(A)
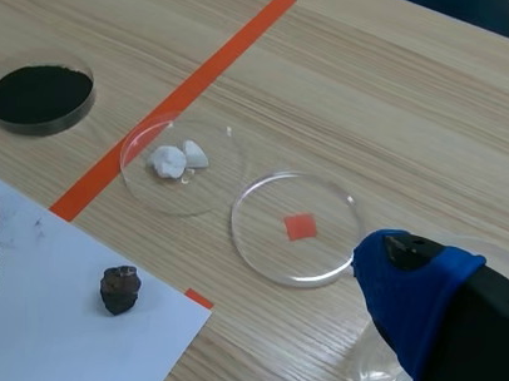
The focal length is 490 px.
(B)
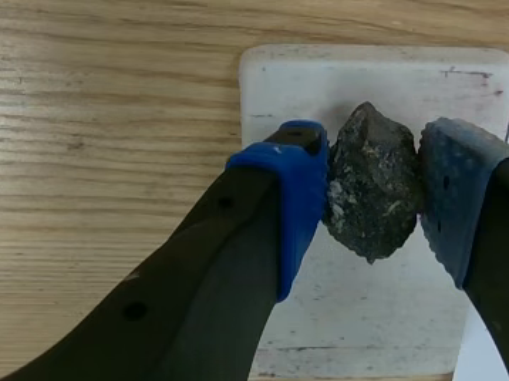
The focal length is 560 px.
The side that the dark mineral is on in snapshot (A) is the left.
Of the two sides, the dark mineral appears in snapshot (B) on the right.
